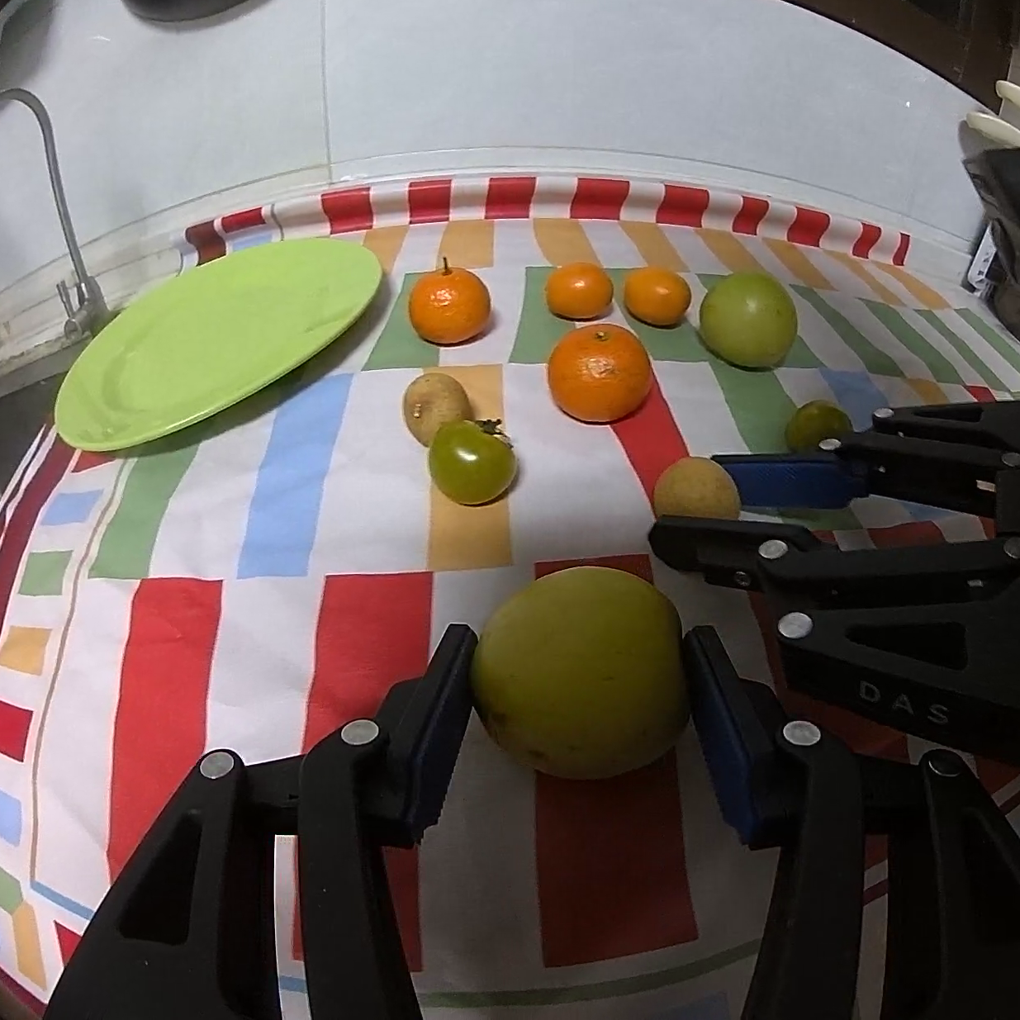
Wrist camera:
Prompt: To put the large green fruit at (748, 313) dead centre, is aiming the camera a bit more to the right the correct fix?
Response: yes

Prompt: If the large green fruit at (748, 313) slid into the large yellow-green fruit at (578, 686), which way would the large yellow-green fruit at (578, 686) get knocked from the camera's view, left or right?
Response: left

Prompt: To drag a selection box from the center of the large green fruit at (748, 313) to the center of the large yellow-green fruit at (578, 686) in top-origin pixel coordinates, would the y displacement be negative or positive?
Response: positive

